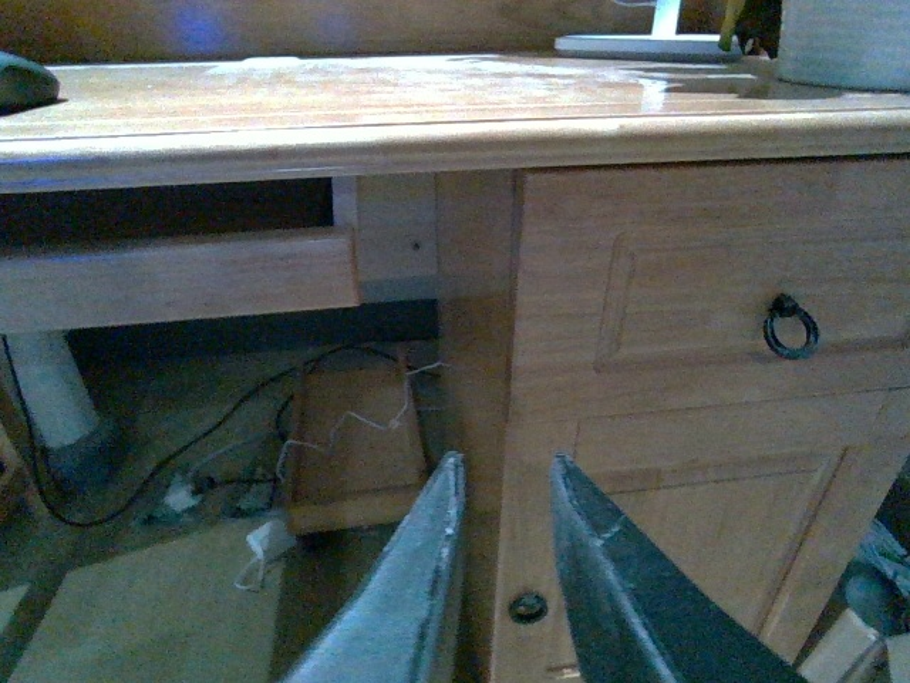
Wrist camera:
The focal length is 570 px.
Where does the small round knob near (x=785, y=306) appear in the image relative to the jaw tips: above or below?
above
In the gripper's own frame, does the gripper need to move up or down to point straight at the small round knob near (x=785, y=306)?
down
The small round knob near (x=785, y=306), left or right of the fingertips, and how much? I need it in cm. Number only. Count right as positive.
22.6
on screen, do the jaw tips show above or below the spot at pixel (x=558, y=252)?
below
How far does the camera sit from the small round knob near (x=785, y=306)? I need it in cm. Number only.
40.0
